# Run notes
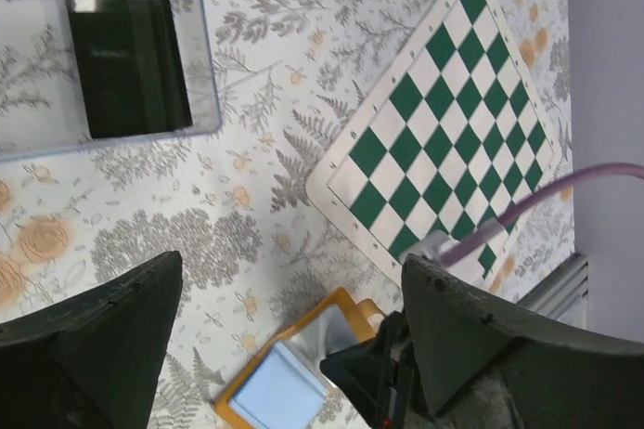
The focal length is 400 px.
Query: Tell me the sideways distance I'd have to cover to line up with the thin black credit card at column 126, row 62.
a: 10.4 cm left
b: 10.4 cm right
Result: a
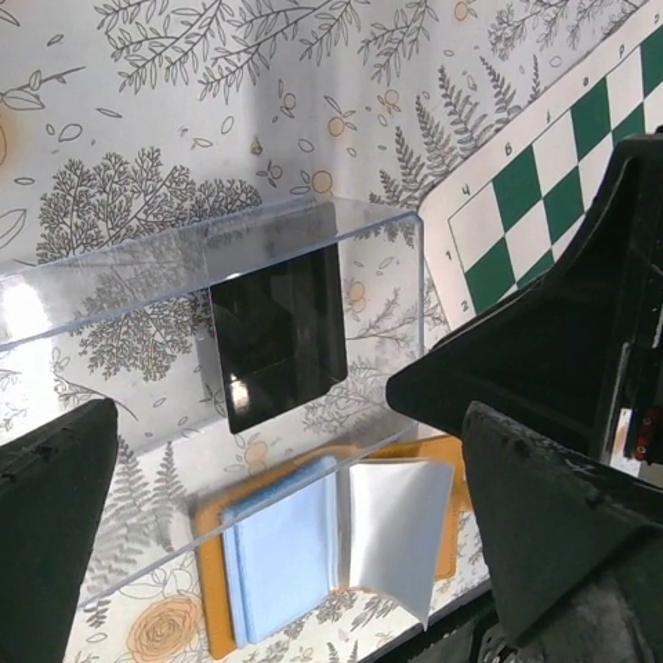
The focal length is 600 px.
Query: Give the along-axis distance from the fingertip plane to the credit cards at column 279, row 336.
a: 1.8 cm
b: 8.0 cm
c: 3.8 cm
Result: b
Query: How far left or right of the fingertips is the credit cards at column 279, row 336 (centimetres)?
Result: 0.4 cm left
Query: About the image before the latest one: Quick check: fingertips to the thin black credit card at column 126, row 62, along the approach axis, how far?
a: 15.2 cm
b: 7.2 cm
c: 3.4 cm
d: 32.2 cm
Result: a
